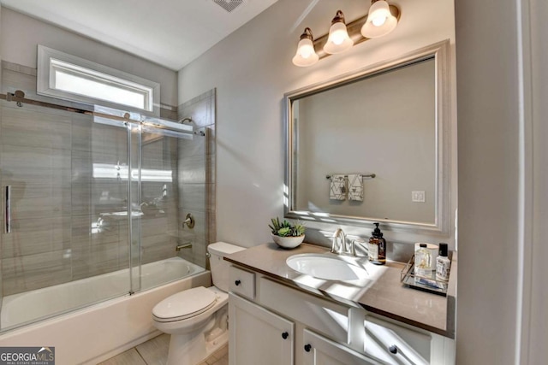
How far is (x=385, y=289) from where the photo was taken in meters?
0.88

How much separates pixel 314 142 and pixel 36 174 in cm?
241

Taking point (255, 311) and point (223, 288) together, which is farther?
point (223, 288)

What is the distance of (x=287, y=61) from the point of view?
5.53 feet

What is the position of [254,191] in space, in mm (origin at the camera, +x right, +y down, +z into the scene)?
(-165, 73, 1914)

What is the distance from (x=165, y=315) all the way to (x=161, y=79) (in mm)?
2574

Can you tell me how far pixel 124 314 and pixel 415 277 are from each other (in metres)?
2.08

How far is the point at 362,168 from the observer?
133cm

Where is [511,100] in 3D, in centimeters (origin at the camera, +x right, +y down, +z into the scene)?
(31, -11, 29)

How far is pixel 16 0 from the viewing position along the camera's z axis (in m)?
1.76

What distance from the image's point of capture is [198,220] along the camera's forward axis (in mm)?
2496

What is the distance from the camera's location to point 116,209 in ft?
7.66

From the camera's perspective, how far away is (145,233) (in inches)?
95.2

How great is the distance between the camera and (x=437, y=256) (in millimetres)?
936

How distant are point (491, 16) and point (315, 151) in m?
1.24

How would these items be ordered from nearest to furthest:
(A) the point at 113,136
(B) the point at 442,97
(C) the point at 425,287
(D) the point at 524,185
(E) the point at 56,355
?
(D) the point at 524,185 → (C) the point at 425,287 → (B) the point at 442,97 → (E) the point at 56,355 → (A) the point at 113,136

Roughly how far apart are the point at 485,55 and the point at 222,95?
2.21 m

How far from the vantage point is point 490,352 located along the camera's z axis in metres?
0.31

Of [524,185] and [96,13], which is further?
[96,13]

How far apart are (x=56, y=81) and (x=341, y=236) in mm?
2841

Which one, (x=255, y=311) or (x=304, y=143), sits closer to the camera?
(x=255, y=311)

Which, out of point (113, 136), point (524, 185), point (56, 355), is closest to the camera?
point (524, 185)

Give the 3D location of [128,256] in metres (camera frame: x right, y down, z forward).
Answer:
(-1.49, 0.77, 2.30)
